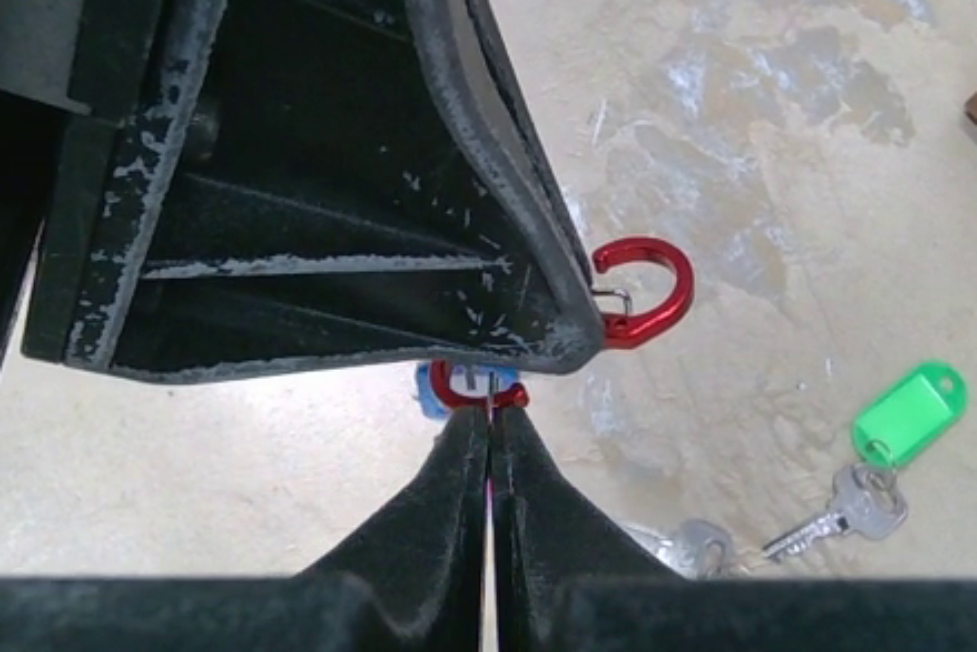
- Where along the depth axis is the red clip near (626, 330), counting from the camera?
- About 0.150 m.
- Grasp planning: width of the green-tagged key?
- About 0.022 m.
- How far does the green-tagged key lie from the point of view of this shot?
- About 0.305 m.
